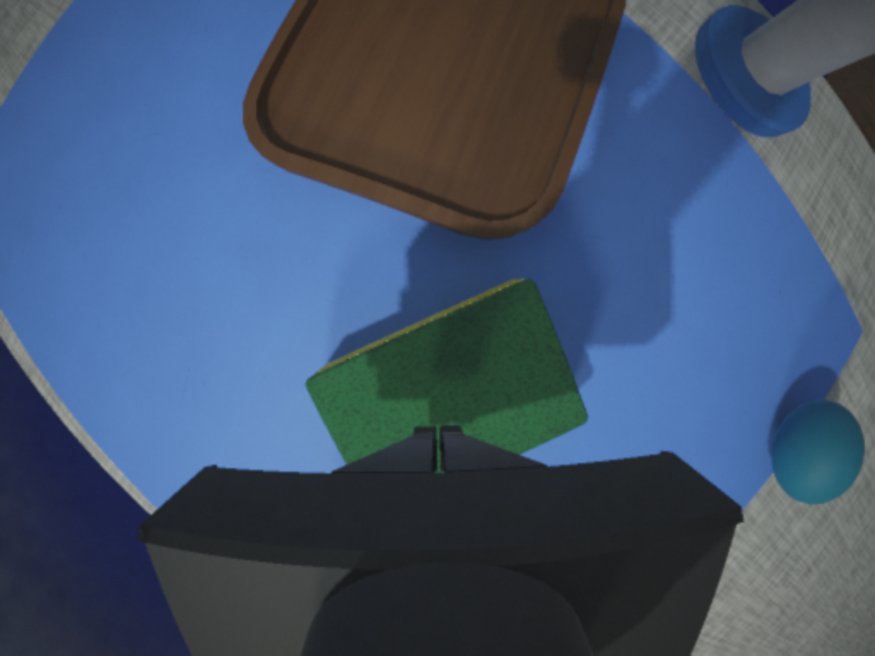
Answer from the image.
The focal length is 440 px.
Your fingertips get to the sponge at <455, 378> if you move the hand 1 cm to the right, 2 cm up and 2 cm forward.
To face the ball at <817, 451> head-on, the hand should translate 21 cm to the right and 3 cm down.
The side offset from the fingertips to pixel <587, 7> works out to 9 cm to the right.
The gripper is lined up with the tray at <434, 103> once it moves 0 cm to the left and 15 cm up.
